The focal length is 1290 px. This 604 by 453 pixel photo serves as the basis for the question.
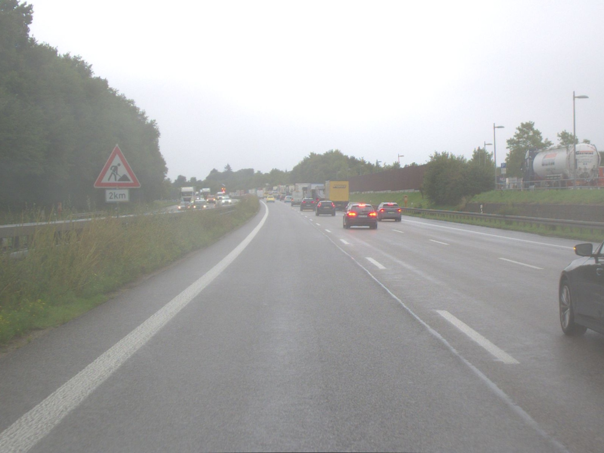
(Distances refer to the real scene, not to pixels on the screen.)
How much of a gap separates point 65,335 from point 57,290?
4049mm

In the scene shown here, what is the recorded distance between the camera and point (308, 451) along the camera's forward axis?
8000 mm

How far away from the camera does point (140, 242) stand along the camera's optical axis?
28474 millimetres

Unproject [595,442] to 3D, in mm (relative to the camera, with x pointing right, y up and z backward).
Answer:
(1892, -1383, -8347)

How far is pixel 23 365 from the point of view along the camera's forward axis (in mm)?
11817

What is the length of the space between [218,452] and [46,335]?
752 cm

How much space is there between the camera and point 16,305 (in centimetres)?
1565

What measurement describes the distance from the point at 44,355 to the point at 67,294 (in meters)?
5.44

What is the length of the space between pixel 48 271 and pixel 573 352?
865 cm

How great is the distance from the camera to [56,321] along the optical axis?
16167 millimetres

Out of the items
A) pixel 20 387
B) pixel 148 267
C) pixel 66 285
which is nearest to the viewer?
pixel 20 387

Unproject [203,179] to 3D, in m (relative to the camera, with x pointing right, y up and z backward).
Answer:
(-2.46, 1.16, -32.23)

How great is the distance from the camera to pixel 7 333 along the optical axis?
13.7 meters

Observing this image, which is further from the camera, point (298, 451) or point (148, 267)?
point (148, 267)

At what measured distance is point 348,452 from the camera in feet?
26.2

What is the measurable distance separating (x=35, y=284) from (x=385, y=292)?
21.7 ft

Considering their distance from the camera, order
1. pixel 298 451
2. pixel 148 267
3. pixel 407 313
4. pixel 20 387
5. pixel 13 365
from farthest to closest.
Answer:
pixel 148 267 > pixel 407 313 > pixel 13 365 > pixel 20 387 > pixel 298 451

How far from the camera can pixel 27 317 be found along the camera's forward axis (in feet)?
49.6

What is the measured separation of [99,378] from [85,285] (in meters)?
8.99

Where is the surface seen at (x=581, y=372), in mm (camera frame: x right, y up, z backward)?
(2517, -1303, -11624)

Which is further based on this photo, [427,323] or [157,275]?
[157,275]

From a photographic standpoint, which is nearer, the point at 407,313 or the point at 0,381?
the point at 0,381

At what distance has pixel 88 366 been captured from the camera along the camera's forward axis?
11.9 m
